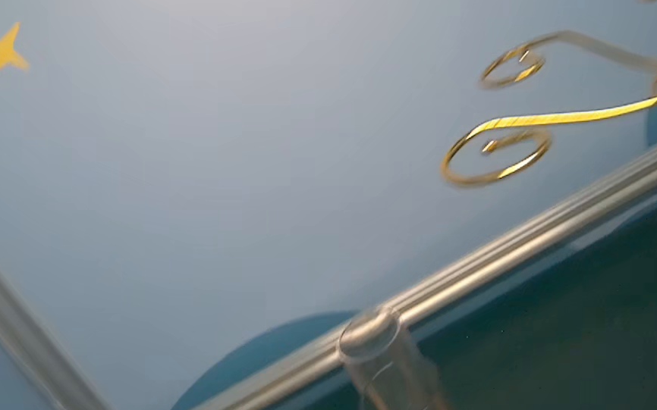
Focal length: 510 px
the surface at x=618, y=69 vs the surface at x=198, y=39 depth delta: 0.10 m
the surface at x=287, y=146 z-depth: 0.59 m
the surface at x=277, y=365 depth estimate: 0.64 m
